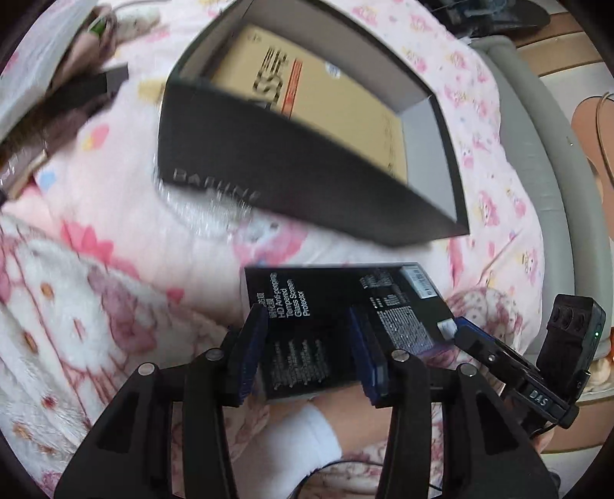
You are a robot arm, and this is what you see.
Prompt: Which lies at the greater depth: the point at 179,379 or the point at 480,124?
Response: It would be the point at 480,124.

Prompt: Pick the nearer of the point at 448,118 and the point at 425,370.
Response: The point at 425,370 is closer to the camera.

Prompt: Is the point at 230,375 nearer the camera than the point at 154,103, or is it the reverse?
Response: It looks like the point at 230,375 is nearer.

Prompt: distance camera the point at 464,327
Response: Maybe 14.7 cm.

Prompt: How far is the point at 179,379 located from the point at 425,370?
Response: Looks like 8.6 cm.

Prompt: Distance from the point at 154,103 to the point at 448,118?
Response: Best guess: 62.0 cm.

